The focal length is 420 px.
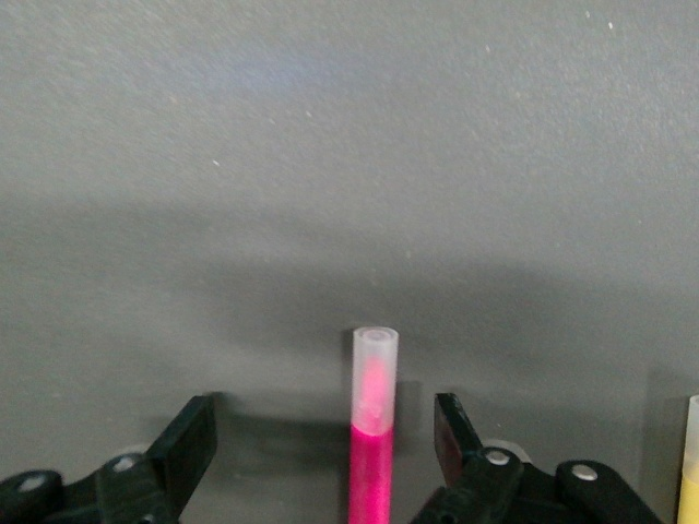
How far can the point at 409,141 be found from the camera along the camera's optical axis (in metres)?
0.136

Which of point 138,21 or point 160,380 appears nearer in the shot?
point 138,21

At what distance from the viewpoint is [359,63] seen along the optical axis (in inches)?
5.11

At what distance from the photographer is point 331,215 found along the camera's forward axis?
0.458 feet

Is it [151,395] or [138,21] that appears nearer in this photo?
[138,21]

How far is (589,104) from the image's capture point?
0.451ft

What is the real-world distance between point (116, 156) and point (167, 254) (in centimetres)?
3.4

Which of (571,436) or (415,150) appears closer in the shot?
(415,150)

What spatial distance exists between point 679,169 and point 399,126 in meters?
0.099

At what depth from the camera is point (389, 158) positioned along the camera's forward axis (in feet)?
0.449

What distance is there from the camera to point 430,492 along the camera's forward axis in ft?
0.541

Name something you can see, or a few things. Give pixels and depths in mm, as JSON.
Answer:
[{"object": "pink marker", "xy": [370, 471], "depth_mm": 152}]

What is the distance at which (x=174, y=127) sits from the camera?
0.426 feet

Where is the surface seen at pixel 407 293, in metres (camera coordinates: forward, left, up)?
(0.147, -0.019, -0.009)

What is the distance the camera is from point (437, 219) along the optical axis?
0.143 metres

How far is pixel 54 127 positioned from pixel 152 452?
10.1 centimetres

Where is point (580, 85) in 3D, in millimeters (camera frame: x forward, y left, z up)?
(136, -74, 59)

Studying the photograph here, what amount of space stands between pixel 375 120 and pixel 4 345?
0.144 m
